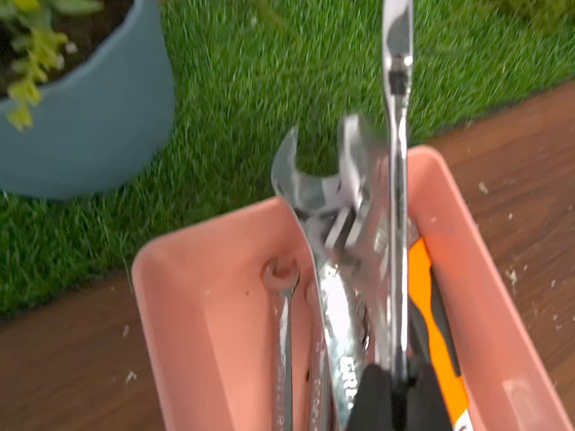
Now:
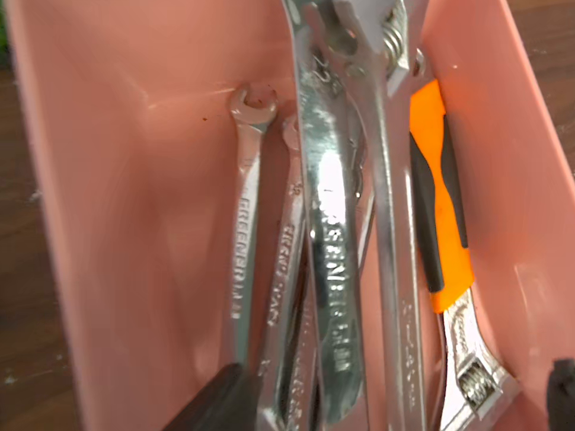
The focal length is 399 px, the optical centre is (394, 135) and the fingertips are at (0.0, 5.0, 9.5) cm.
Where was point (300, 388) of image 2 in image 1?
out of view
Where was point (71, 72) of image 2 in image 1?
[164, 304]
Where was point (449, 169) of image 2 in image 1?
[438, 311]
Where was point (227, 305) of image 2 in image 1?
out of view
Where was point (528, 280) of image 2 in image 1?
[516, 395]
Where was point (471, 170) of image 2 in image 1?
[455, 308]
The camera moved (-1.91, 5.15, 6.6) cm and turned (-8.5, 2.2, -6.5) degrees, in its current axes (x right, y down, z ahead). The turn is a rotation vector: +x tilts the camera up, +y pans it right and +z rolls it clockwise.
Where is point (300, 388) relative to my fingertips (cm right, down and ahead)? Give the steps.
In image 1: out of view, so can't triangulate
Estimated depth: about 15.8 cm
Right of the camera: about -3.8 cm
Down from the camera: about 9.4 cm
From the fingertips = (right, down, depth) - fingertips = (-3.8, 9.4, 15.8) - (0.0, 5.0, 9.5) = (-3.8, 4.4, 6.3) cm
Is that point where the fingertips would close? no
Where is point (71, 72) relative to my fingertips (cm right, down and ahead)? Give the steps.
In image 1: (164, 304)
Lens distortion: small, but non-square pixels can throw off triangulation
Estimated depth: about 12.6 cm
Right of the camera = (x - centre x) * depth / focal length = (71 - 394) * 12.6 / 399 = -10.2 cm
Down from the camera = (y - centre y) * depth / focal length = (72 - 135) * 12.6 / 399 = -2.0 cm
From the fingertips = (right, down, depth) - fingertips = (-10.2, -2.0, 12.6) - (0.0, 5.0, 9.5) = (-10.2, -7.0, 3.1) cm
Is that point where the fingertips would close? no
